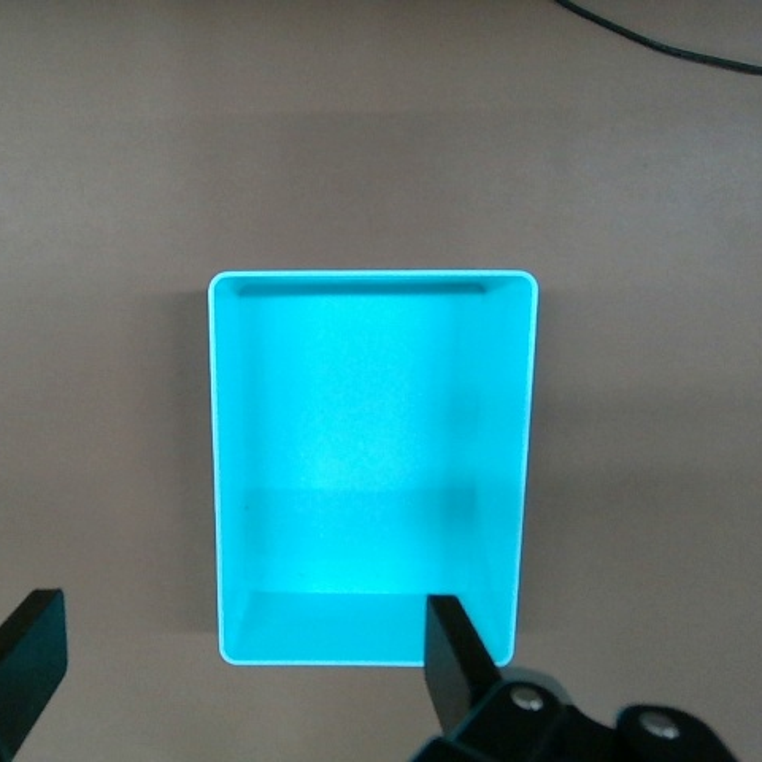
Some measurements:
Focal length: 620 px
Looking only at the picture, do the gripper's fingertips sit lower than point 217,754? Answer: no
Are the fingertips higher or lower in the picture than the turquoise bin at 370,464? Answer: lower
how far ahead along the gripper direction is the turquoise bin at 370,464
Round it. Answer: approximately 40 cm
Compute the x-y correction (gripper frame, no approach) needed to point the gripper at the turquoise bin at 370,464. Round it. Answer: 9 cm to the right; 6 cm down
